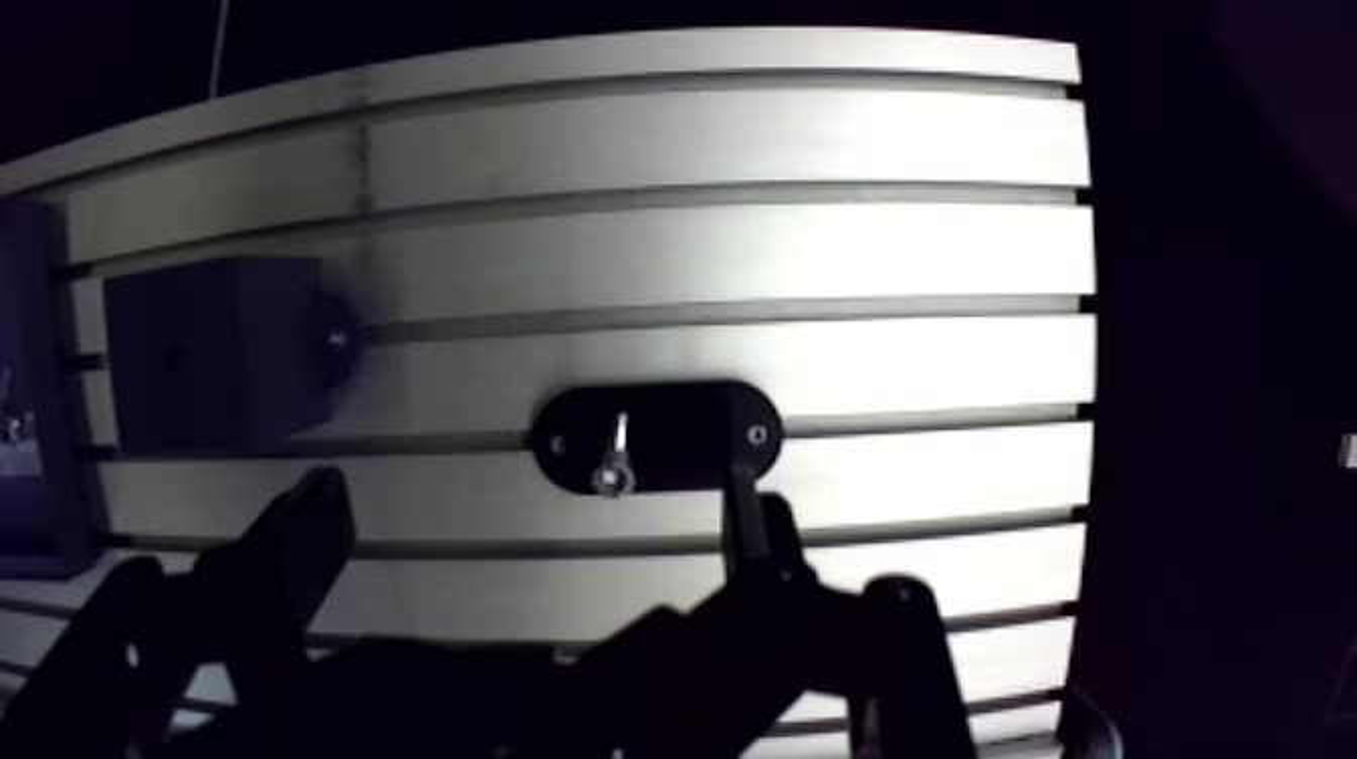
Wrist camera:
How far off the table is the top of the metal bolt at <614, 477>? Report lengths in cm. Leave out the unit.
5.6
